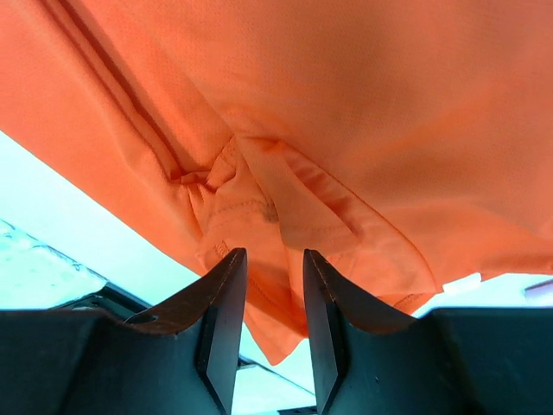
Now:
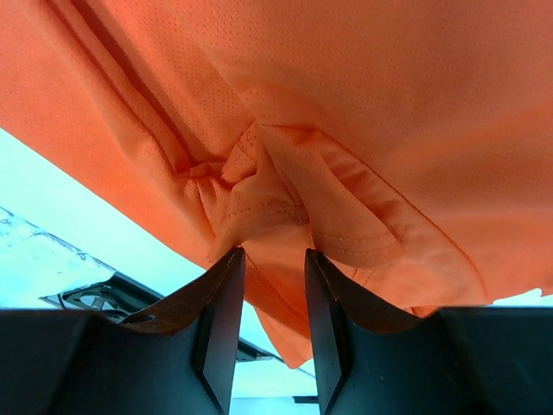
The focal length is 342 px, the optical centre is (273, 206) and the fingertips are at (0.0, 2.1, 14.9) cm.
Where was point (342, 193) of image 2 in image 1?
[305, 192]
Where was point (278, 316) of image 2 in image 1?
[260, 308]
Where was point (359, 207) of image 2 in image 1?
[318, 204]
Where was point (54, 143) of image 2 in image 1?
[64, 160]
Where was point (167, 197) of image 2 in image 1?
[162, 201]
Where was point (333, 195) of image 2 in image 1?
[297, 195]
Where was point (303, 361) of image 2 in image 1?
[284, 357]
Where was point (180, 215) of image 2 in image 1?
[172, 217]
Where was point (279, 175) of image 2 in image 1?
[254, 179]
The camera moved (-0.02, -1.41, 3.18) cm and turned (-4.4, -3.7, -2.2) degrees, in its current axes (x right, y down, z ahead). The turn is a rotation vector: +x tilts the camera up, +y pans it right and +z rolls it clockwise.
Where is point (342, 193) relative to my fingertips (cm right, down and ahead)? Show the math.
Same point in image 1: (305, 192)
Lens distortion: small
With the camera's turn undone = (305, 192) rotated by (4.4, 3.7, 2.2) degrees = (329, 167)
Disparity in y = 167 - 193 = -26 px
Pixels from centre = 167 - 206 = -39 px
Depth = (focal length × move down - pixels from centre × move ahead) / disparity = (342 × (-1.41) - (-39) × 3.18) / (-26) = (-482.22 - (-124.02)) / (-26) = -358.2 / (-26) = 13.8 cm
Right of the camera = (x - centre x) × depth / focal length = (342 - 273) × 13.8 / 342 = 2.8 cm
Down from the camera = (y - centre y) × depth / focal length = (193 - 206) × 13.8 / 342 = -0.5 cm
Offset = (right, down, depth) - fingertips = (2.8, -0.5, 13.8) - (0.0, 2.1, 14.9) = (2.8, -2.6, -1.1) cm
Would the fingertips close on that exact spot? no
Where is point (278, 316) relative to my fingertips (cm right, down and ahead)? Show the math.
Same point in image 1: (260, 308)
Lens distortion: small
With the camera's turn undone = (260, 308) rotated by (4.4, 3.7, 2.2) degrees = (279, 280)
Disparity in y = 280 - 316 = -36 px
Pixels from centre = 280 - 206 = 74 px
Depth = (focal length × move down - pixels from centre × move ahead) / disparity = (342 × (-1.41) - 74 × 3.18) / (-36) = (-482.22 - 235.32) / (-36) = -717.54 / (-36) = 19.9 cm
Right of the camera = (x - centre x) × depth / focal length = (278 - 273) × 19.9 / 342 = 0.3 cm
Down from the camera = (y - centre y) × depth / focal length = (316 - 206) × 19.9 / 342 = 6.4 cm
Offset = (right, down, depth) - fingertips = (0.3, 6.4, 19.9) - (0.0, 2.1, 14.9) = (0.3, 4.3, 5.0) cm
Would the fingertips close on that exact spot? no
